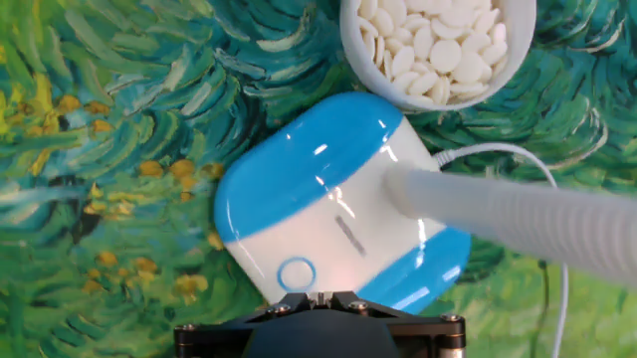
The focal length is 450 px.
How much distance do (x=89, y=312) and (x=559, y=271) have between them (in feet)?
1.217

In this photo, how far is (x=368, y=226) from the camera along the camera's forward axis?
0.320 metres

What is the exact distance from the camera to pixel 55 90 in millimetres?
298

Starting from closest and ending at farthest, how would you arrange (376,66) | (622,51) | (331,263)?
(376,66), (331,263), (622,51)

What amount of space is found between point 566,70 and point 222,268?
0.313 m

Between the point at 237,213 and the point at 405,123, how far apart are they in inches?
5.35

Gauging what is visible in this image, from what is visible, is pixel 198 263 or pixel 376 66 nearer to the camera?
pixel 376 66

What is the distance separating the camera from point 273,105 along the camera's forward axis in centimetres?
32.5

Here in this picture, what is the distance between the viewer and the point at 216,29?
312mm

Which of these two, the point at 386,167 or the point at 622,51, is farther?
the point at 622,51

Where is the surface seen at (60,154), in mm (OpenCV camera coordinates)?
(-176, -20, 303)

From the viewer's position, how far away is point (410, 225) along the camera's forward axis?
0.325 metres

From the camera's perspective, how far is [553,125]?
367mm

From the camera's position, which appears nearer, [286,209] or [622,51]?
[286,209]

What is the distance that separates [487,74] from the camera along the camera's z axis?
1.011ft

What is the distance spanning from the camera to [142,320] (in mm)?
325

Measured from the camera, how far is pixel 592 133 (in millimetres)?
374

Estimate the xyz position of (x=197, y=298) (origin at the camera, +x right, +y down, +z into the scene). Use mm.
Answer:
(-92, 83, 330)

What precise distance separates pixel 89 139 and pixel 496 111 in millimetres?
301

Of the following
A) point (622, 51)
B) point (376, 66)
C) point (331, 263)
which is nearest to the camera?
point (376, 66)

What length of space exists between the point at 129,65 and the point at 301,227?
0.524 feet

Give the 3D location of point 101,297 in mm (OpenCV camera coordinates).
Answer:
(-156, 79, 318)

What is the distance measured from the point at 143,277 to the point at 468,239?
240mm
